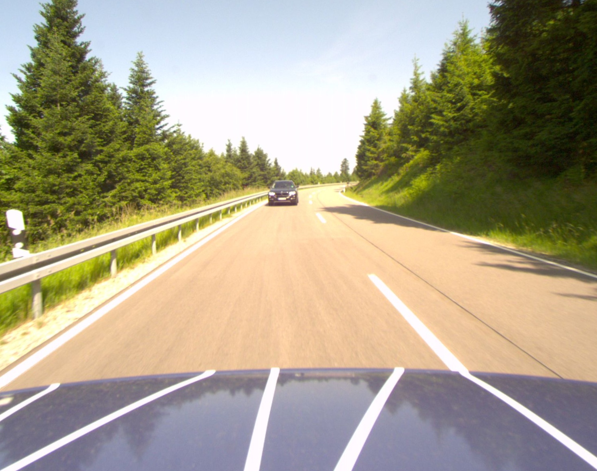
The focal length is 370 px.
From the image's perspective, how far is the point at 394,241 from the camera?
34.0ft

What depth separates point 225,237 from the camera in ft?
37.6

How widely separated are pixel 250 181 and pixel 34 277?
56.8 meters

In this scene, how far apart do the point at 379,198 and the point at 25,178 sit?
2466 cm

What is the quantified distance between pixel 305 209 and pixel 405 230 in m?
9.57

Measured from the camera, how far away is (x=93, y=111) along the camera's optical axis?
58.2ft

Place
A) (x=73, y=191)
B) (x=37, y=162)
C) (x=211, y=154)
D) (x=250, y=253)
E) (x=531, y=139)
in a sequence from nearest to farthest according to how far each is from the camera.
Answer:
(x=250, y=253)
(x=531, y=139)
(x=37, y=162)
(x=73, y=191)
(x=211, y=154)

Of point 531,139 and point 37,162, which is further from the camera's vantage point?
point 37,162

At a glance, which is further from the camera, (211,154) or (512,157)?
(211,154)

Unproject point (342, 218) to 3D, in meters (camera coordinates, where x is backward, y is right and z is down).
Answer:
(-16.15, 1.84, -0.79)

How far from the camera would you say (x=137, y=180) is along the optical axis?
72.4ft

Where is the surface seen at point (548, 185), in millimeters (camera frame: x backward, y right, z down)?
(-13074, 8491, -1768)

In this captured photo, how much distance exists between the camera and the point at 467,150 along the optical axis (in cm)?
2105

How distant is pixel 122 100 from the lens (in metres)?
26.0

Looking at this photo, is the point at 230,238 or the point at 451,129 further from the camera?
the point at 451,129

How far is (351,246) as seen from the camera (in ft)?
31.0

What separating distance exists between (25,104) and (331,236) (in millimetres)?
16186

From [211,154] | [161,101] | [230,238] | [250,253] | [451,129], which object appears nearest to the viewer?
[250,253]

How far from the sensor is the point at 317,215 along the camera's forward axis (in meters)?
17.4

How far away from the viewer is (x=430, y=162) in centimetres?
2742

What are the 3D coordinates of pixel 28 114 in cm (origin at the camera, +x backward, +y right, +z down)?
(-1647, -1324, -589)

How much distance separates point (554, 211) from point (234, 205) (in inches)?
524

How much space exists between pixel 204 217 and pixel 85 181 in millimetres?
8127
